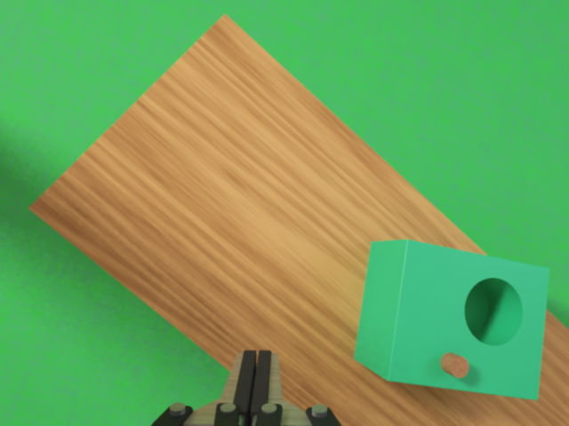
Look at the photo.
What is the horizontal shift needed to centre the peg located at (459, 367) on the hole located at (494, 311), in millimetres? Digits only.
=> 48
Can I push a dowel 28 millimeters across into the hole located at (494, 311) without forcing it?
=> Yes
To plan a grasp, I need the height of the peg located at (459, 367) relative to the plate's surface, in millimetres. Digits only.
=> 11
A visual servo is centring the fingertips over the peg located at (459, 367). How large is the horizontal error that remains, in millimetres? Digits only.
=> 144
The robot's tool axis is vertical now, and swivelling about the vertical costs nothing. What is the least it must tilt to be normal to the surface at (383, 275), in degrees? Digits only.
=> 90
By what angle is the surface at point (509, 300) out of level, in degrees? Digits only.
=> 90
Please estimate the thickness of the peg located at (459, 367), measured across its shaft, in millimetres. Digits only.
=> 13
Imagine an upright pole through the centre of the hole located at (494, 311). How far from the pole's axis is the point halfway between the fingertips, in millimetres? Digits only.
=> 178
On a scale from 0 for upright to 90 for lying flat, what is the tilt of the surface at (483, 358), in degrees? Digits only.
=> 90
